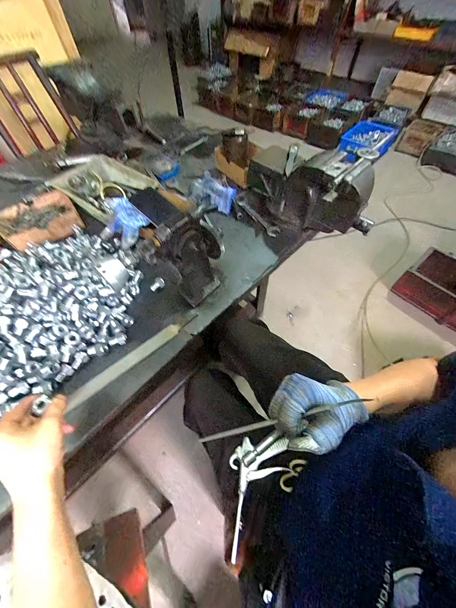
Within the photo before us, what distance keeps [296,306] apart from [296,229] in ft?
1.95

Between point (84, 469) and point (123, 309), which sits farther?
point (84, 469)

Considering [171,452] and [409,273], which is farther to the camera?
[409,273]

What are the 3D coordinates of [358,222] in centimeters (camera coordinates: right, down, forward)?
(30.5, -19.0, 54.0)

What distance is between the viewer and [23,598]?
0.18 metres

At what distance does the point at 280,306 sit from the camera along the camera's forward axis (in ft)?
3.71

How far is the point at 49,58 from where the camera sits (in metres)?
1.47

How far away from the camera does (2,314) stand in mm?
385

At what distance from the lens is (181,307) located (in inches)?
18.61

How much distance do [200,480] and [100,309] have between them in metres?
0.71

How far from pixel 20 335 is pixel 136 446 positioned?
630 mm

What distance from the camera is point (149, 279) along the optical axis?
0.52m

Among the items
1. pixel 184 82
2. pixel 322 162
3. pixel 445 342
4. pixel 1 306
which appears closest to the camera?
pixel 1 306

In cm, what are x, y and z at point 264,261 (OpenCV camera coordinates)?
(8.9, -10.4, 56.0)

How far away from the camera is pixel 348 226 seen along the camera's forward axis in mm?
554

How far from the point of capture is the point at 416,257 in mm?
1632

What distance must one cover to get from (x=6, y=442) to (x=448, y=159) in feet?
9.59

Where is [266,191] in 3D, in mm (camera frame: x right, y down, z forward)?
(102, -300, 616)

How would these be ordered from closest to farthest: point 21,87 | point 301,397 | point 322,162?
point 301,397 < point 322,162 < point 21,87

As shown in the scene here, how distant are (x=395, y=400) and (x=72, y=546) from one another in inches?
15.37

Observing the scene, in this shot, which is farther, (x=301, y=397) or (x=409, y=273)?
(x=409, y=273)

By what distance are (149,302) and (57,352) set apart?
178 millimetres

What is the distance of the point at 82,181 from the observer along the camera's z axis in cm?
62.8
